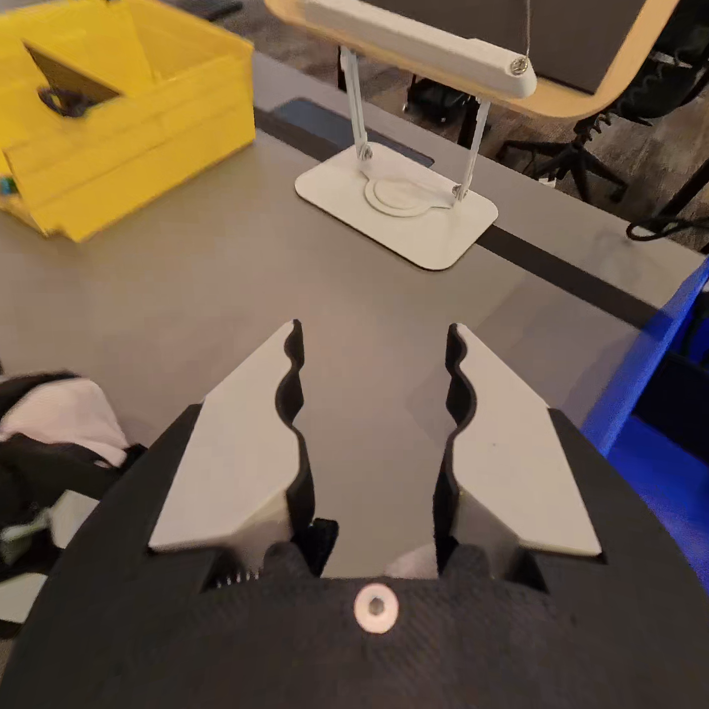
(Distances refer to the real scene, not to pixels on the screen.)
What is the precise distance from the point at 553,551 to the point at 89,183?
1.502 ft

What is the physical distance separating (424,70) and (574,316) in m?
0.273

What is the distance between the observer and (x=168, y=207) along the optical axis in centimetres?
42.5

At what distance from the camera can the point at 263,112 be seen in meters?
0.553

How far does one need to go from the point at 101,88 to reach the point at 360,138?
0.279m

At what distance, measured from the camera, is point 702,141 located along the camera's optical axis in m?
2.221

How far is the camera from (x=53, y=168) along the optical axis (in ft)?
1.078

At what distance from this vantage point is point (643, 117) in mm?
1201

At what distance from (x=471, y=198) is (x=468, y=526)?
0.481m

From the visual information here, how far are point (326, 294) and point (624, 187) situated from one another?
2080mm

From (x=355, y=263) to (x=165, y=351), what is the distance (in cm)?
20.4

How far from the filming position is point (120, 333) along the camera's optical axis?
33.0cm

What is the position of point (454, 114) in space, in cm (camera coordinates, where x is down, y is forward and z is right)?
(-142.0, 211.8, 60.3)

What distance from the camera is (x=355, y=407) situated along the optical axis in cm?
30.2

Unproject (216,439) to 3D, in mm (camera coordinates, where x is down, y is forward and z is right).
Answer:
(19, 83, -31)

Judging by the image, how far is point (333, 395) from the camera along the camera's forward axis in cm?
30.6

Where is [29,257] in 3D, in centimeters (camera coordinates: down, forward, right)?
(-9.4, 37.2, -31.4)

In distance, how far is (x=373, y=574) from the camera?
0.773 feet
